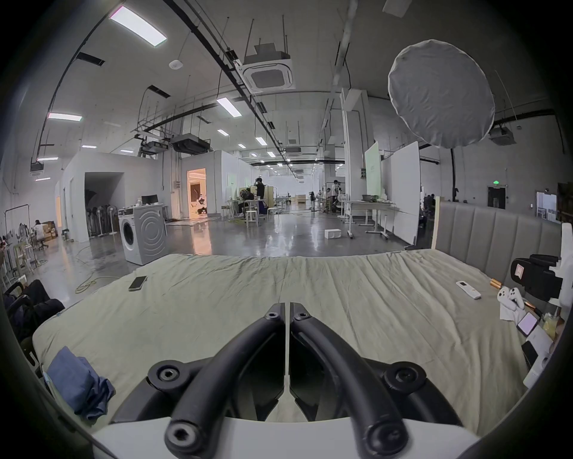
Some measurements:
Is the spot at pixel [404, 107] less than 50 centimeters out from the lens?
No.
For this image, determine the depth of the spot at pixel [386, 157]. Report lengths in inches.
About 130.4 inches.
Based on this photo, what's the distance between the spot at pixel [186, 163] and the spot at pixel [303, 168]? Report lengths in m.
About 5.343 meters.
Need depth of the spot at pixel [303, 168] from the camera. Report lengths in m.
About 7.072 meters.
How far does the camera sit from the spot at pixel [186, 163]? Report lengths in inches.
About 256.8 inches.
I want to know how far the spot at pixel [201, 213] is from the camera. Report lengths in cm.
About 698.3 centimeters.
